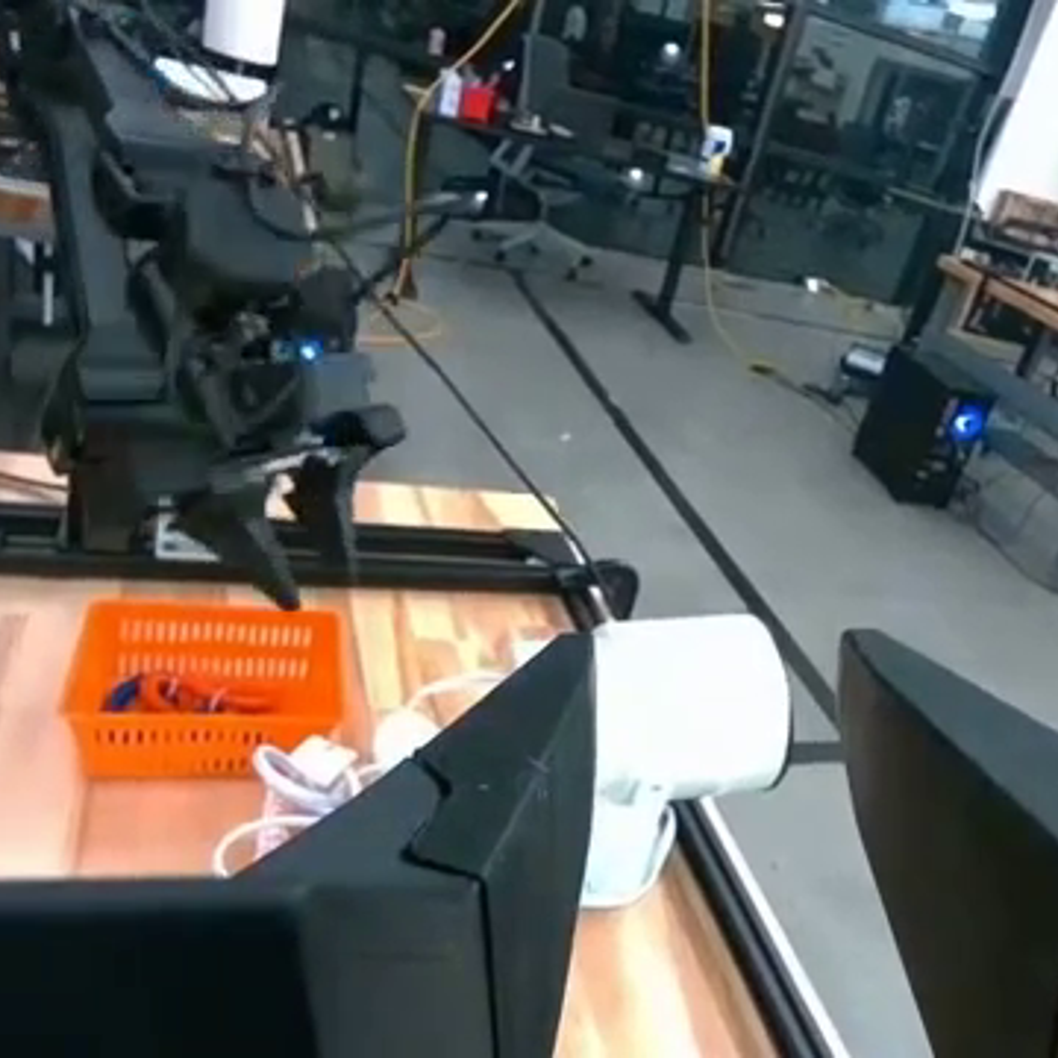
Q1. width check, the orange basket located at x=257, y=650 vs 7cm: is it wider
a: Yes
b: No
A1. a

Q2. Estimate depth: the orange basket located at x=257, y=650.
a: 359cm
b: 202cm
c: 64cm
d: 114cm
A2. c

